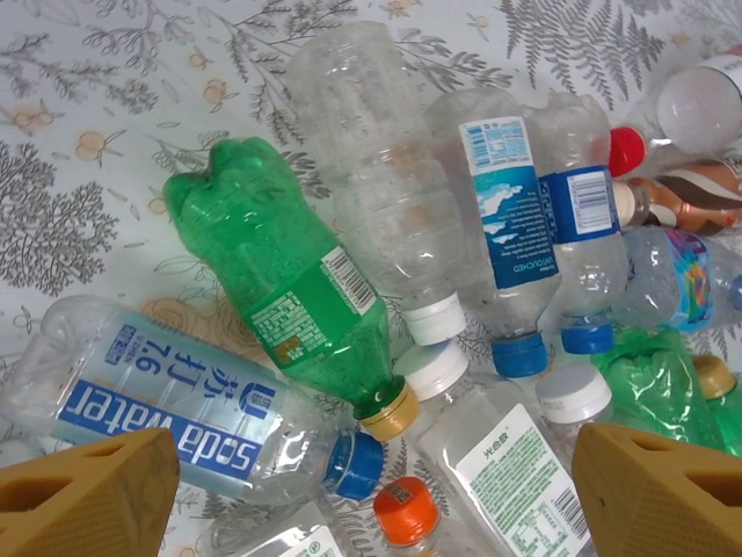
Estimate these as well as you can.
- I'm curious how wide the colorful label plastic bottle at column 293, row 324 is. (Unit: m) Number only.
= 0.031
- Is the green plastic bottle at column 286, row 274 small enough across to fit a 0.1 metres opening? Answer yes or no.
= Yes
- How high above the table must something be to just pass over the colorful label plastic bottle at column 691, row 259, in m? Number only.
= 0.053
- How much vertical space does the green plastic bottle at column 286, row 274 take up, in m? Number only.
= 0.062
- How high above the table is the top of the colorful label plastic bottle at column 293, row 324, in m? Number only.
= 0.062
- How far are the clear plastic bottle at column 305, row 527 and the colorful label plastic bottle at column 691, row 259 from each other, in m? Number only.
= 0.285
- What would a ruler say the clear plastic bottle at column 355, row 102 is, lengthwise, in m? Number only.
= 0.162
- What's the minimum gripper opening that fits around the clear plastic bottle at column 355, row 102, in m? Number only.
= 0.057
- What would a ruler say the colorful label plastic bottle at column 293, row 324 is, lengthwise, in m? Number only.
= 0.055
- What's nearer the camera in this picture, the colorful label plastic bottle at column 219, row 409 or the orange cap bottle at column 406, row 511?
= colorful label plastic bottle
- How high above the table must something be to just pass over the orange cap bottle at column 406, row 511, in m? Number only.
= 0.045
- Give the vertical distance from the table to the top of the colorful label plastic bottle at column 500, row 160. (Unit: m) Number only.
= 0.058
